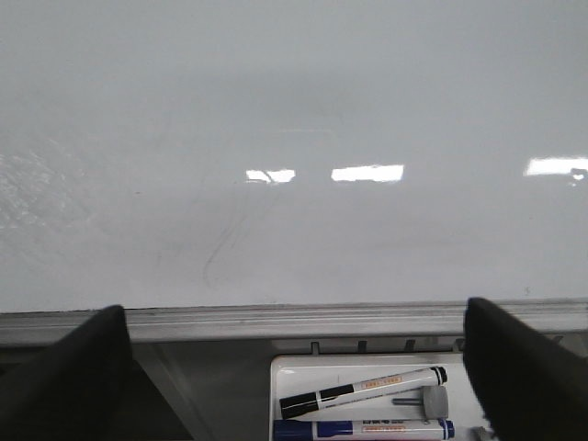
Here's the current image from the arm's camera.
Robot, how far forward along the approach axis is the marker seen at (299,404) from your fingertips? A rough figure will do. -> Approximately 8in.
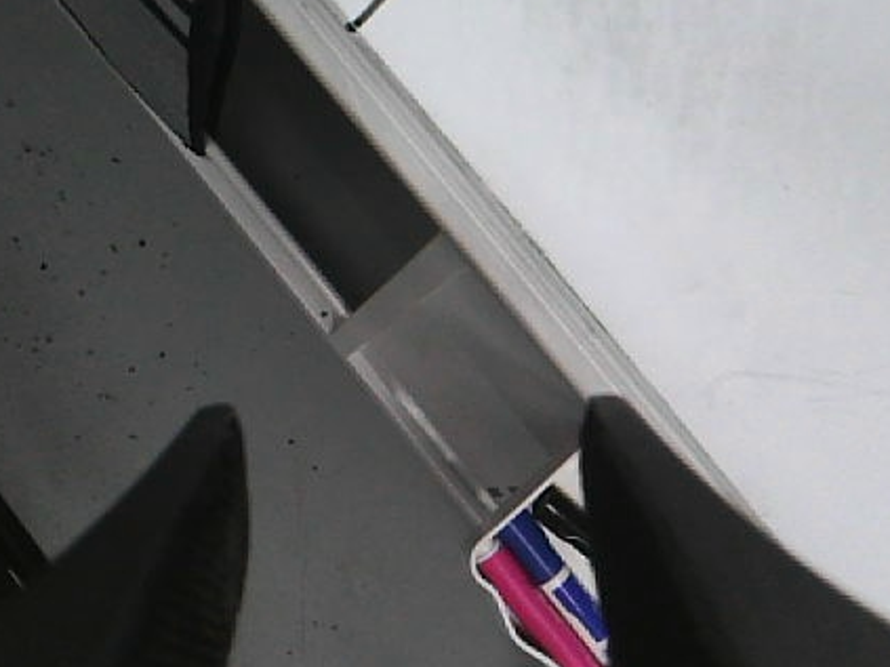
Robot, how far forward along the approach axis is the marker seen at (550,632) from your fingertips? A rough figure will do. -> Approximately 10in.
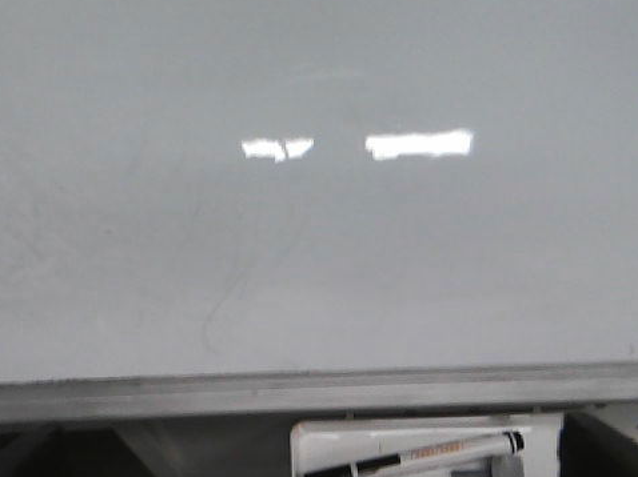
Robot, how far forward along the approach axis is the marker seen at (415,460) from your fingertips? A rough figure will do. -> Approximately 10in.
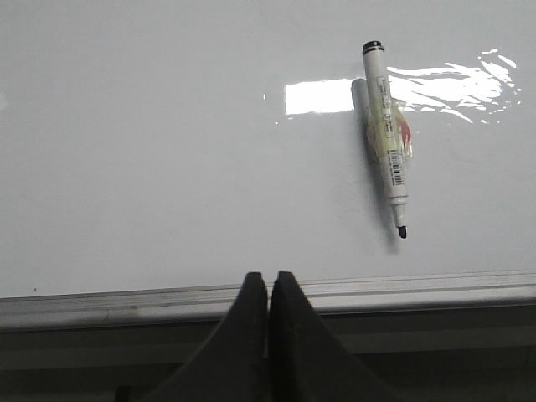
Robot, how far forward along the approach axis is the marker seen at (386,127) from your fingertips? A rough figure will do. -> Approximately 7in.
